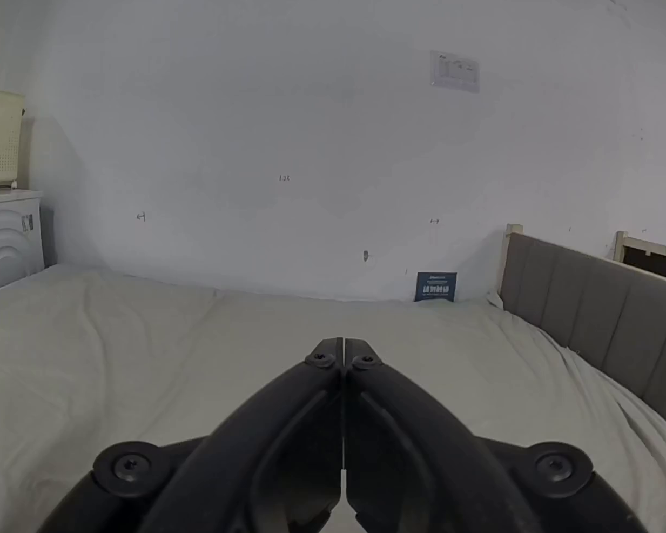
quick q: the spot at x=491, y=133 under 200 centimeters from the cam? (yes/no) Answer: yes
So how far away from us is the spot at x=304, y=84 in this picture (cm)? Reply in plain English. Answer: Roughly 104.1 centimeters.
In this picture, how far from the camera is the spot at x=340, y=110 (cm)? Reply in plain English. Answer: Looks like 107.2 centimeters.
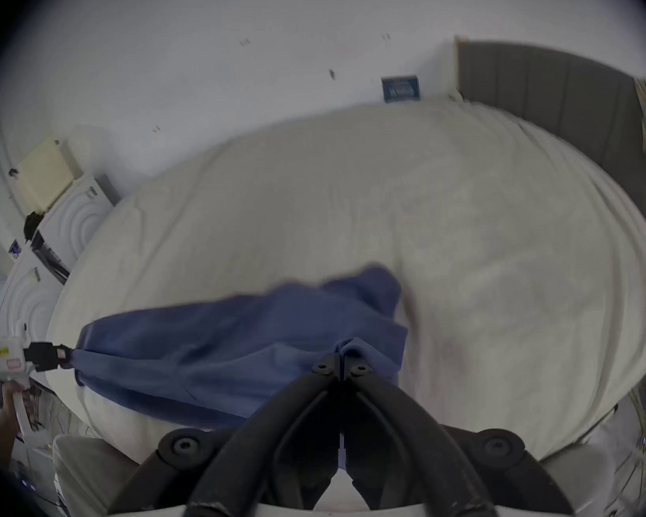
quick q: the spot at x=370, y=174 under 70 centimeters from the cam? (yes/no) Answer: yes
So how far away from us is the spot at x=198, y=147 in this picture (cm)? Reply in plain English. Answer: Roughly 101.8 centimeters.
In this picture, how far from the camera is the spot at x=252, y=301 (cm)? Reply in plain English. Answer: Looks like 25.7 centimeters.
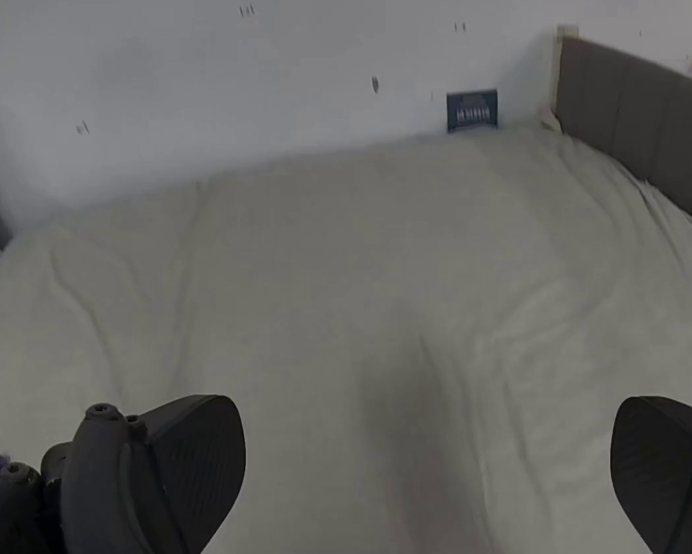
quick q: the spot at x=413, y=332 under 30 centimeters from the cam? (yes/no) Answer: no
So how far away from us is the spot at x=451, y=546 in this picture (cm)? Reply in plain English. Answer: Roughly 33.7 centimeters.
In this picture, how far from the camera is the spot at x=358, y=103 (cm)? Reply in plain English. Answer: Looks like 105.1 centimeters.
